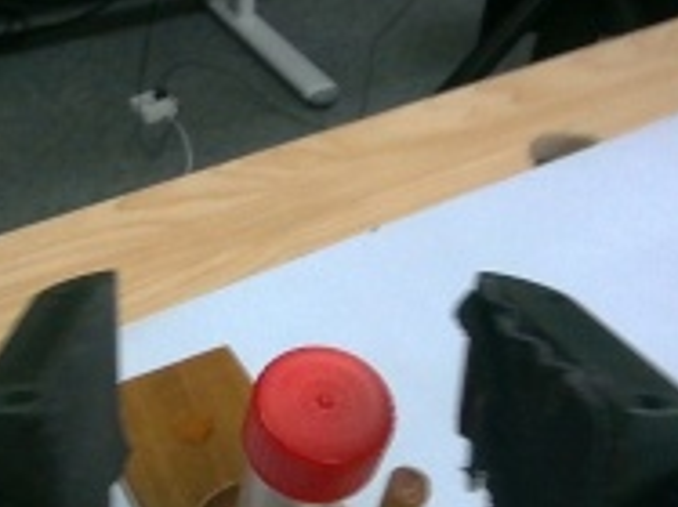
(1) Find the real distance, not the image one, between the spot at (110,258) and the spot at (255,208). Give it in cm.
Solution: The segment joining the spot at (110,258) and the spot at (255,208) has a length of 7.7 cm.
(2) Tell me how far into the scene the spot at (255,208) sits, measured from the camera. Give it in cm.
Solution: Along the camera's viewing axis, the spot at (255,208) is 38.5 cm out.
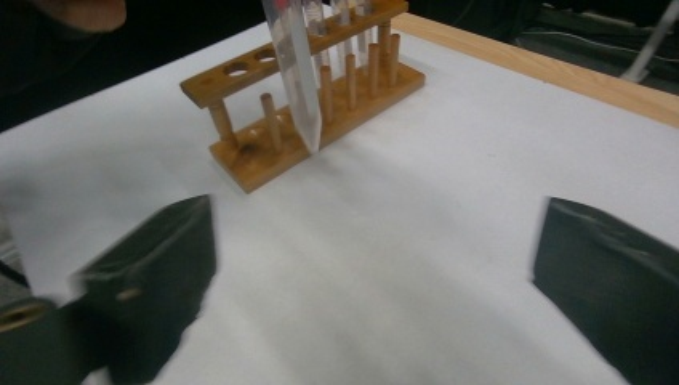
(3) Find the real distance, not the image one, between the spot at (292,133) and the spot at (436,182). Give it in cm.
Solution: The segment joining the spot at (292,133) and the spot at (436,182) has a length of 14.2 cm.
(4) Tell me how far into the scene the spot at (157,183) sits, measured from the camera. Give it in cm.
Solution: Along the camera's viewing axis, the spot at (157,183) is 32.5 cm out.
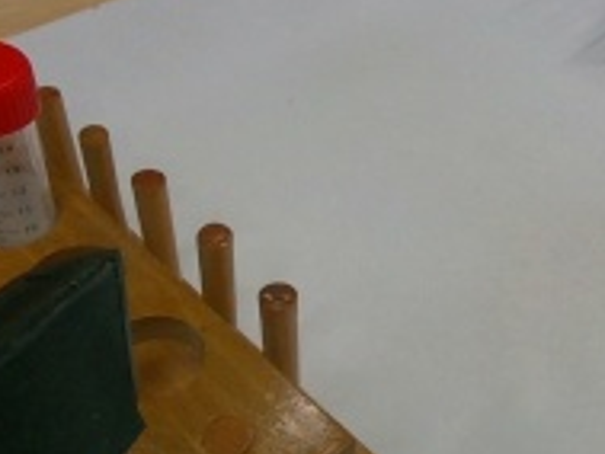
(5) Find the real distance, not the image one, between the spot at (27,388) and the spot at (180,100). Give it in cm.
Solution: The segment joining the spot at (27,388) and the spot at (180,100) has a length of 31.4 cm.
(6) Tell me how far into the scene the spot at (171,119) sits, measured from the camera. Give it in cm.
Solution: Along the camera's viewing axis, the spot at (171,119) is 36.0 cm out.
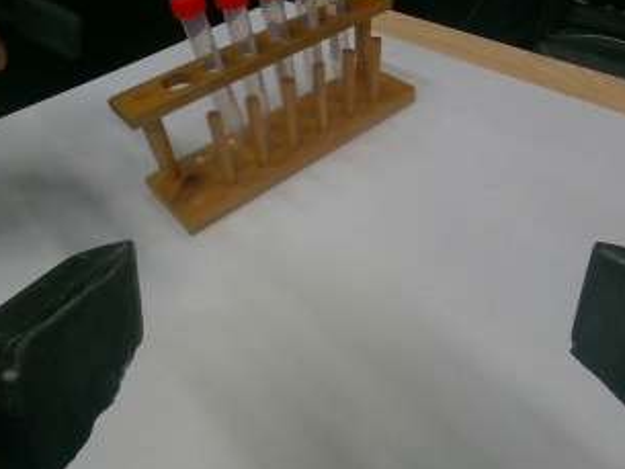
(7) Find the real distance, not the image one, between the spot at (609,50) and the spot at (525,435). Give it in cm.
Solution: The segment joining the spot at (609,50) and the spot at (525,435) has a length of 189.9 cm.
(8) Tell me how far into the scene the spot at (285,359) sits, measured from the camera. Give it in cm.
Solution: Along the camera's viewing axis, the spot at (285,359) is 24.8 cm out.
